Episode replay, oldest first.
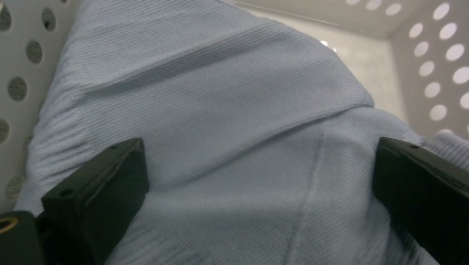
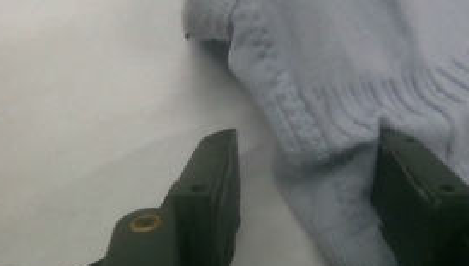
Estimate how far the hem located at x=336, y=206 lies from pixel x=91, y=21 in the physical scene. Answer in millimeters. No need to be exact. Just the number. 102
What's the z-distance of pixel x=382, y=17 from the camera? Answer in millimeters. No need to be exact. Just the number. 116
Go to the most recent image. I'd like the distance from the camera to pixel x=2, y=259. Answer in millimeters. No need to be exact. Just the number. 102
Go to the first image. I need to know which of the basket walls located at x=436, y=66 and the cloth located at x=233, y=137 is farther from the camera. basket walls
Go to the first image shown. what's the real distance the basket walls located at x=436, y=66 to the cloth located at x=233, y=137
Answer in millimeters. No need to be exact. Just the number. 136
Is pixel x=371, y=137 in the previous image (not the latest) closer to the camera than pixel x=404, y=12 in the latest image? Yes.
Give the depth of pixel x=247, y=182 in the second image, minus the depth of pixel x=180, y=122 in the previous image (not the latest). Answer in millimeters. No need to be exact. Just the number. 22
